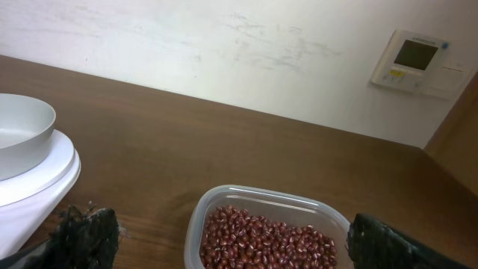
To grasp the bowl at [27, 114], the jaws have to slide left.
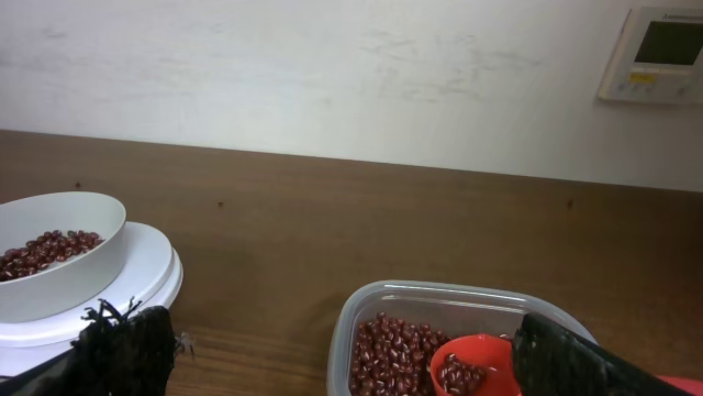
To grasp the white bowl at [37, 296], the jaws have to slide left.
